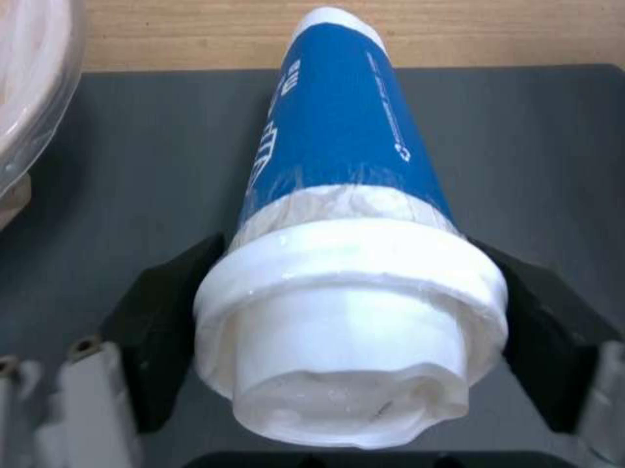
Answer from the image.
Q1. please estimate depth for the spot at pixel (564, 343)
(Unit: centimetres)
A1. 7.8 centimetres

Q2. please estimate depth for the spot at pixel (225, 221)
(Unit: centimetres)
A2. 15.9 centimetres

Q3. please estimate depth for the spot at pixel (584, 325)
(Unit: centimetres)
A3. 7.8 centimetres

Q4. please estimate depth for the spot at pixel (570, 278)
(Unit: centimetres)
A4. 16.6 centimetres

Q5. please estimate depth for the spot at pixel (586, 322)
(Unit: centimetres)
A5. 7.9 centimetres

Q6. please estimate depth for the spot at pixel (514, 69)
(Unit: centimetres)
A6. 22.0 centimetres

